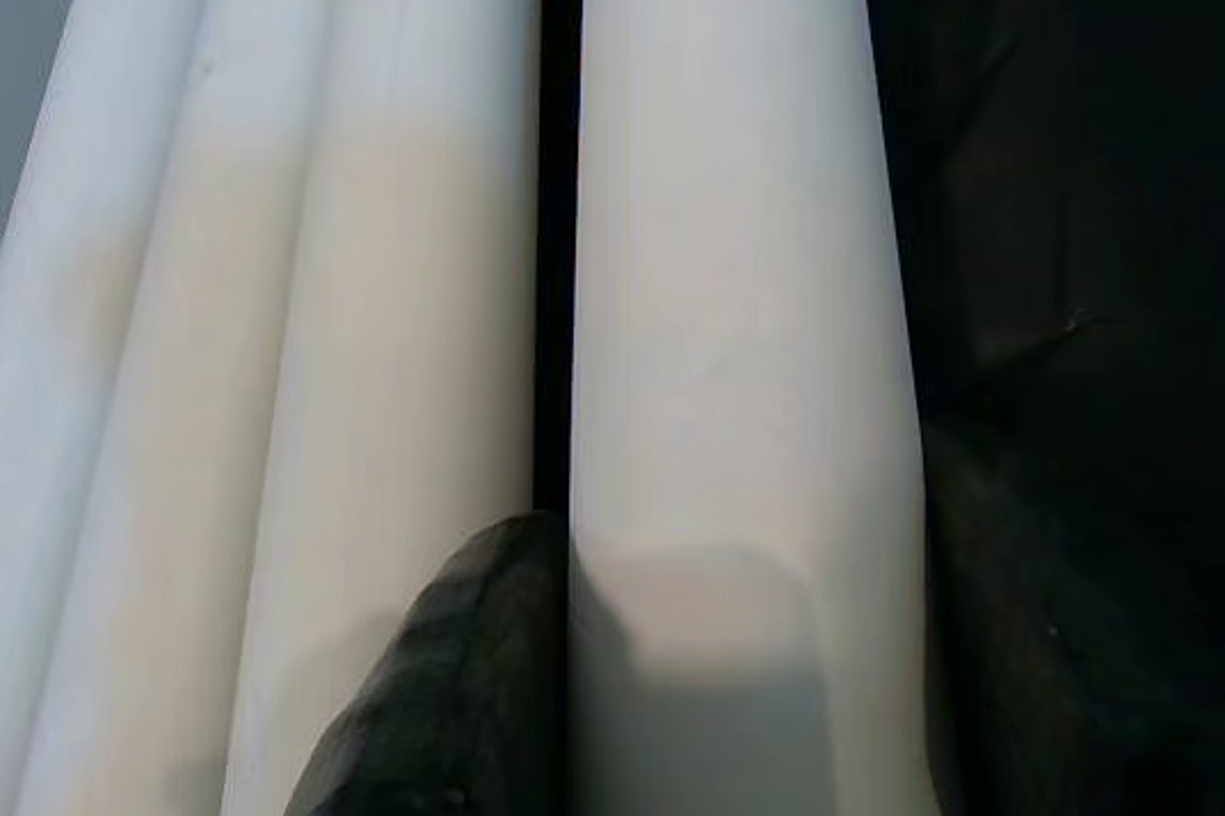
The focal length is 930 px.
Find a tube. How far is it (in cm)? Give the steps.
Location: (757, 808)
Edges: (574, 418), (915, 418)
Size in the image = 915 - 574 = 341 px
True size ≈ 3.3 cm
Distance from the camera = focal length × true size / size in the image = 930 × 3.3 / 341 = 9.0 cm
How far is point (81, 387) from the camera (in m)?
0.139
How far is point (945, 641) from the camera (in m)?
0.081
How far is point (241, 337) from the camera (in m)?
0.124
